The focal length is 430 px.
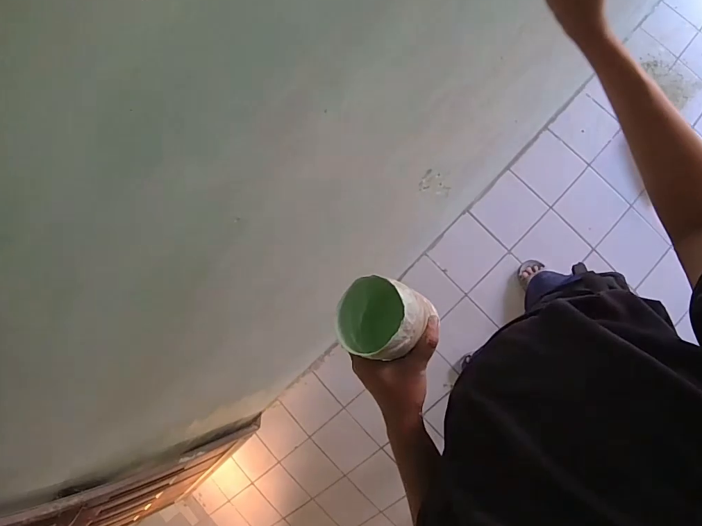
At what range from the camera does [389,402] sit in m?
0.482

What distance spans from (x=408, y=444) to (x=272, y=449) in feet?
4.787

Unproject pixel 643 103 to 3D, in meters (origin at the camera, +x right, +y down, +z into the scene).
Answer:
(0.280, -0.150, 0.321)

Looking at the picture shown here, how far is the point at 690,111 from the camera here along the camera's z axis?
1.137 metres

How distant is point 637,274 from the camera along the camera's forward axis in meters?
1.288

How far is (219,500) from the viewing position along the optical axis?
1.866 meters

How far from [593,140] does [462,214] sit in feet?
1.833

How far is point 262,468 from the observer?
5.715 feet

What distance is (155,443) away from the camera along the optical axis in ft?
3.391

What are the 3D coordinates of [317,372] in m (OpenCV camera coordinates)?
(-0.137, 0.436, 1.660)

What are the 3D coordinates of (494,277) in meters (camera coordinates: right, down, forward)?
(0.494, 0.054, 1.430)

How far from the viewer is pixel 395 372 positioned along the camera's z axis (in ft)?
1.553

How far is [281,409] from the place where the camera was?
171.8 cm

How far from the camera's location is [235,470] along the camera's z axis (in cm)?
181.2

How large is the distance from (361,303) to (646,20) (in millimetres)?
1655
